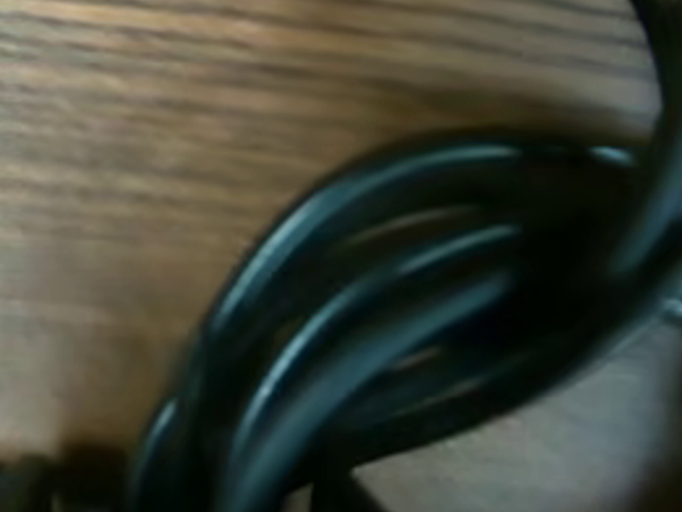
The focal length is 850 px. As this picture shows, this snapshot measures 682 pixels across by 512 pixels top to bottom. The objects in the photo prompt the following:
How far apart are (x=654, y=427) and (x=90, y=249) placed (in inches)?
2.84

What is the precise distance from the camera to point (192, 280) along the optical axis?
0.10 metres

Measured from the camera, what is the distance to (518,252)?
0.10 metres

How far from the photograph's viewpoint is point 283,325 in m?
0.09

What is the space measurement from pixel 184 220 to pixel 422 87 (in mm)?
31

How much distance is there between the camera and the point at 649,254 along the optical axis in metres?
0.10

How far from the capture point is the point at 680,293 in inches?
3.88

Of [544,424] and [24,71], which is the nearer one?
[24,71]

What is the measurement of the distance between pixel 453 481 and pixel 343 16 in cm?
5.9

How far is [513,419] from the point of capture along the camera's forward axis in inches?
4.34

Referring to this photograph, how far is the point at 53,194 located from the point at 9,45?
0.057ft

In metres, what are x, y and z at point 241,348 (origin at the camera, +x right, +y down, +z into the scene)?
(-0.011, 0.010, 0.095)

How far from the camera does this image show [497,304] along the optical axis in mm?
96

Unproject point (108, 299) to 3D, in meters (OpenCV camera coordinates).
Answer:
(-0.027, 0.005, 0.097)

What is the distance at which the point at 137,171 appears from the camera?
0.09 m

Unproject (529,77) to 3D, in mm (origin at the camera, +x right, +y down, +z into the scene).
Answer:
(20, -20, 99)

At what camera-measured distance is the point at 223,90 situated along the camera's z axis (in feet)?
0.30
